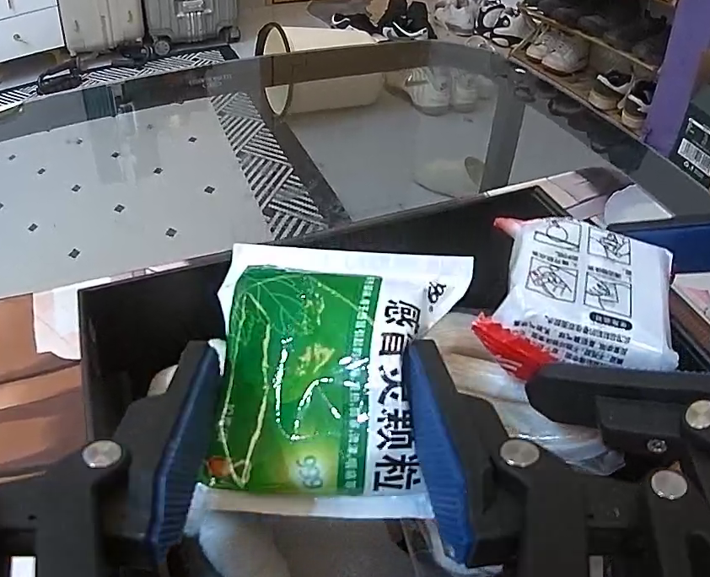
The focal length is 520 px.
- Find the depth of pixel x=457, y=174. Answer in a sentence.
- The depth of pixel x=457, y=174 is 0.365 m.
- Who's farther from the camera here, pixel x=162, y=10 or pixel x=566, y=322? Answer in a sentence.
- Of pixel x=162, y=10 and pixel x=566, y=322, the more distant from the viewpoint is pixel x=162, y=10.
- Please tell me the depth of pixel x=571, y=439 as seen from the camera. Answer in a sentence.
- Pixel x=571, y=439 appears at a camera distance of 0.127 m.
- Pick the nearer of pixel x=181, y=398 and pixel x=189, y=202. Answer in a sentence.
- When pixel x=181, y=398 and pixel x=189, y=202 are compared by distance to the camera, the closer is pixel x=181, y=398.
